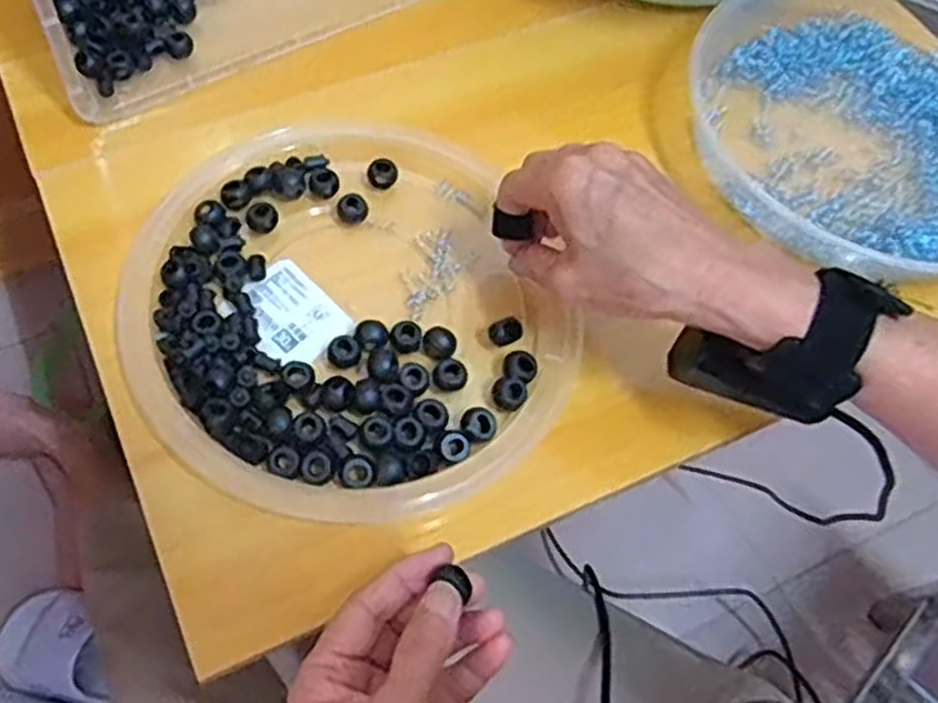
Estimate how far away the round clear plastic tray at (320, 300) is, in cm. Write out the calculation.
Endpoints: (114, 318), (581, 321)
Physical span ≈ 25.3 cm
Span in the image = sqrt((581 - 114)^2 + (321 - 318)^2) = 467 px
Focal length ≈ 840 px
Distance from the camera = focal length * physical span / span in the image = 840 * 25.3 / 467 = 45.5 cm
